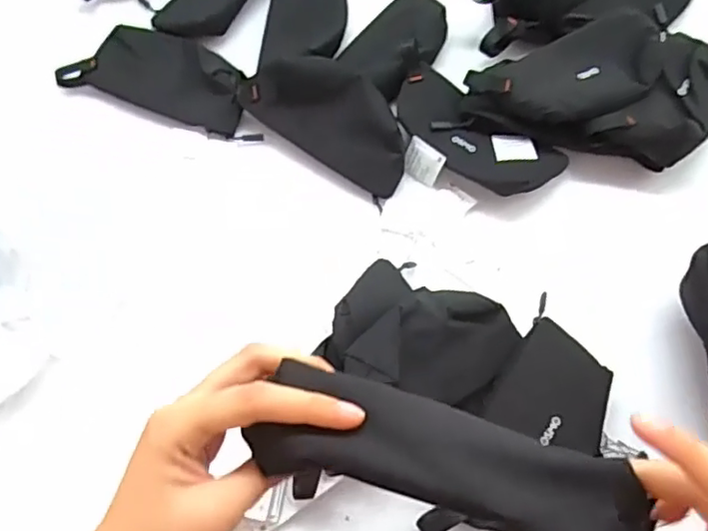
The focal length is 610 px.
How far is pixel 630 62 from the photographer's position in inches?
24.86

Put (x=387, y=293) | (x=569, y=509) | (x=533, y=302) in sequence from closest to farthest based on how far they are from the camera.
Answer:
(x=569, y=509)
(x=387, y=293)
(x=533, y=302)

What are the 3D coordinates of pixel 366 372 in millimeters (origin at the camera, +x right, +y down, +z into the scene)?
(11, 88, 503)

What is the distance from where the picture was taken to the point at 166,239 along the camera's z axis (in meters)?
0.67

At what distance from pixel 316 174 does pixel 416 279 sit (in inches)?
6.46

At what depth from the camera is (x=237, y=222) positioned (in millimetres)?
670

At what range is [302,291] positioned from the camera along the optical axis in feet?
2.11

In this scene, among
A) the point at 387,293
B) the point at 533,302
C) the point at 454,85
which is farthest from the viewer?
the point at 454,85

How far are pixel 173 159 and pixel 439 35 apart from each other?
0.34 meters

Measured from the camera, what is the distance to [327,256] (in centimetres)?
64.6

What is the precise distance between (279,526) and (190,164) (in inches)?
15.59

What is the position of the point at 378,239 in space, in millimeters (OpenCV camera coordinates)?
(26, -28, 640)

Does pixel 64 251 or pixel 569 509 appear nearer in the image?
pixel 569 509

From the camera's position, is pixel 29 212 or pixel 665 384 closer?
pixel 665 384

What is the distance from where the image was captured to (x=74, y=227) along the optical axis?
25.67 inches

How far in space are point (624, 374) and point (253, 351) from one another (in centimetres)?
41.2

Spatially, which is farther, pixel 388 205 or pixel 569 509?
pixel 388 205

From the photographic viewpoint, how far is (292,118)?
2.208 feet

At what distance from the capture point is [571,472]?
0.25 meters

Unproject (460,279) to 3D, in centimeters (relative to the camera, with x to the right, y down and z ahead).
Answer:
(10.8, 1.5, 61.9)

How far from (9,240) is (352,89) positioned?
0.39 metres

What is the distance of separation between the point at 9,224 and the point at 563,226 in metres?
0.57

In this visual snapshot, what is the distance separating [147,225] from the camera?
66.8 centimetres
